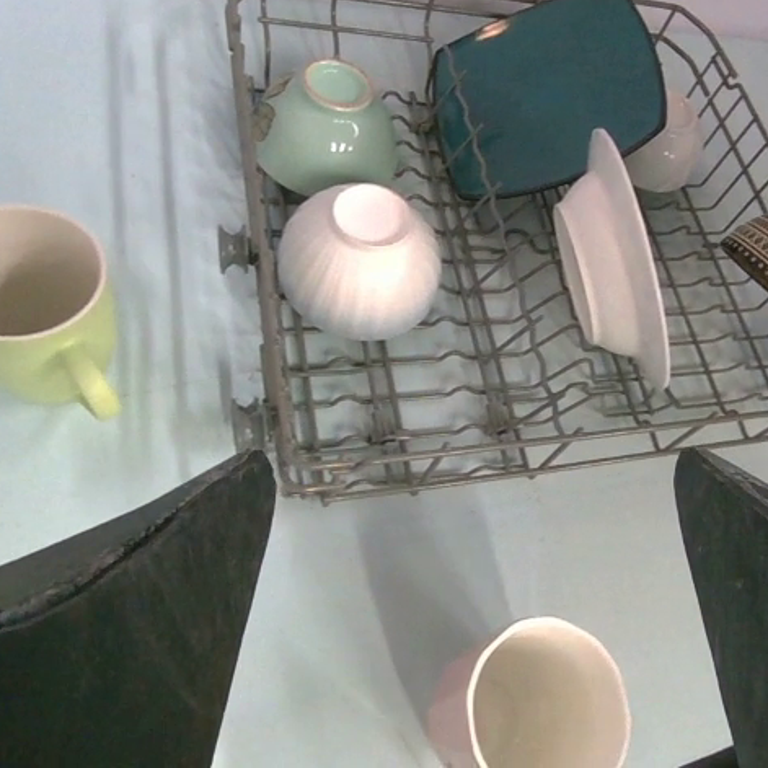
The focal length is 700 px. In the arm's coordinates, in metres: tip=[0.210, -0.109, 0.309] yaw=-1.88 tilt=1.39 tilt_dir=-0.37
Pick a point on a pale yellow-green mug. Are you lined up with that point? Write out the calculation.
Pale yellow-green mug: pixel (10, 263)
Where the gripper would land if it went straight down: (315, 647)
Gap right in the image ≈ -0.192 m
Gap up in the image ≈ 0.181 m
Image right, in the arm's axes = (cos(yaw), sin(yaw)) = (cos(-1.88), sin(-1.88)) = (-0.304, -0.953)
Image up, in the arm's axes = (-sin(yaw), cos(yaw)) = (0.953, -0.304)
Move = gap right · image right + gap up · image up = -0.192 · (-0.304, -0.953) + 0.181 · (0.953, -0.304) = (0.231, 0.128) m
New position = tip + move = (0.210, -0.109) + (0.231, 0.128) = (0.441, 0.019) m
Distance to move = √(0.231² + 0.128²) = 0.264 m
Lined up (within 0.02 m)? 0.264 ≥ 0.02, so no
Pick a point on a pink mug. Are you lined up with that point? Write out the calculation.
Pink mug: pixel (529, 710)
Where the gripper would land if it went straight down: (315, 647)
Gap right in the image ≈ 0.119 m
Gap up in the image ≈ -0.033 m
Image right, in the arm's axes = (cos(yaw), sin(yaw)) = (cos(-1.88), sin(-1.88)) = (-0.304, -0.953)
Image up, in the arm's axes = (-sin(yaw), cos(yaw)) = (0.953, -0.304)
Move = gap right · image right + gap up · image up = 0.119 · (-0.304, -0.953) + (-0.033) · (0.953, -0.304) = (-0.068, -0.103) m
New position = tip + move = (0.210, -0.109) + (-0.068, -0.103) = (0.142, -0.212) m
Distance to move = √((-0.068)² + (-0.103)²) = 0.123 m
Lined up (within 0.02 m)? 0.123 ≥ 0.02, so no
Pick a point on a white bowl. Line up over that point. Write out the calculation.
White bowl: pixel (356, 247)
Where the gripper would land if it went straight down: (315, 647)
Gap right in the image ≈ -0.007 m, after correcting for the viewing angle (in raw pixels, the point is right of the landing spot)
Gap up in the image ≈ 0.234 m
Image right, in the arm's axes = (cos(yaw), sin(yaw)) = (cos(-1.88), sin(-1.88)) = (-0.304, -0.953)
Image up, in the arm's axes = (-sin(yaw), cos(yaw)) = (0.953, -0.304)
Move = gap right · image right + gap up · image up = -0.007 · (-0.304, -0.953) + 0.234 · (0.953, -0.304) = (0.225, -0.064) m
New position = tip + move = (0.210, -0.109) + (0.225, -0.064) = (0.435, -0.173) m
Distance to move = √(0.225² + (-0.064)²) = 0.234 m
Lined up to begin with (within 0.02 m)? 0.234 ≥ 0.02, so no
